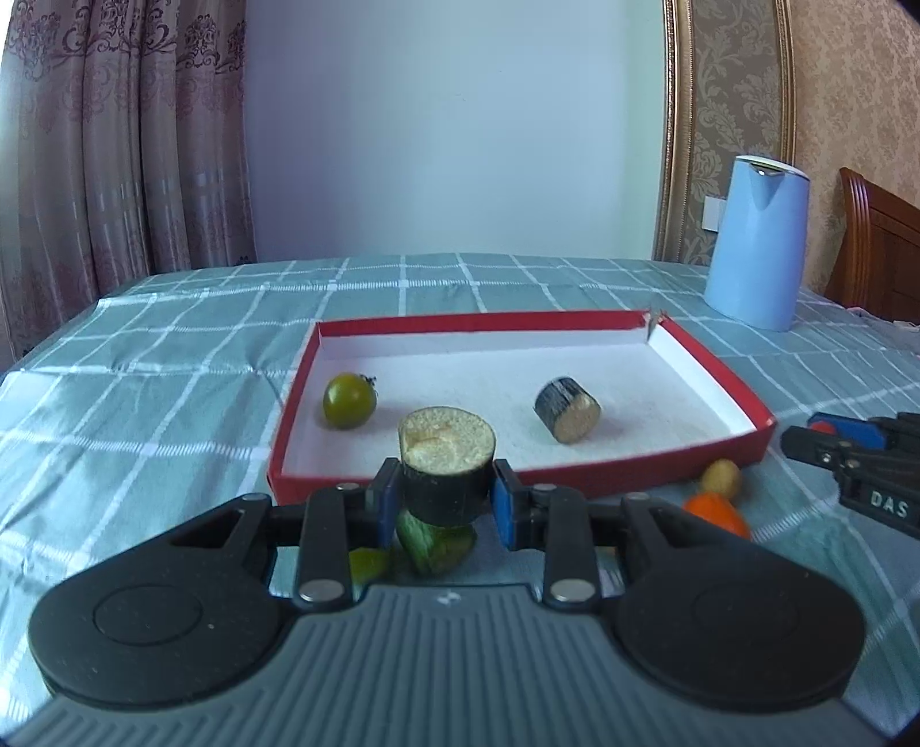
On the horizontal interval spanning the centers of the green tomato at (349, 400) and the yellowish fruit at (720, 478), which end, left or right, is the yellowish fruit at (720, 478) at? right
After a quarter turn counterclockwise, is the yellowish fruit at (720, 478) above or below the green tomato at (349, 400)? above
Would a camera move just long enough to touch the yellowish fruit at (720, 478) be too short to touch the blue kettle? yes
